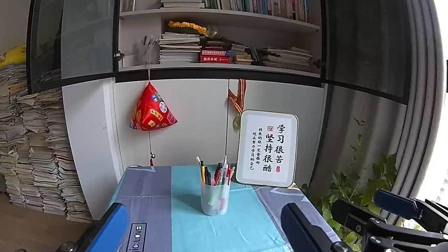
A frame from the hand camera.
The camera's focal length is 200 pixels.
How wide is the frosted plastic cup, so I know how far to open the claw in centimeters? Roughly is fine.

7 cm

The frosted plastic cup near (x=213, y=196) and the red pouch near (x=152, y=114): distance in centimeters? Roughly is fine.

43 cm

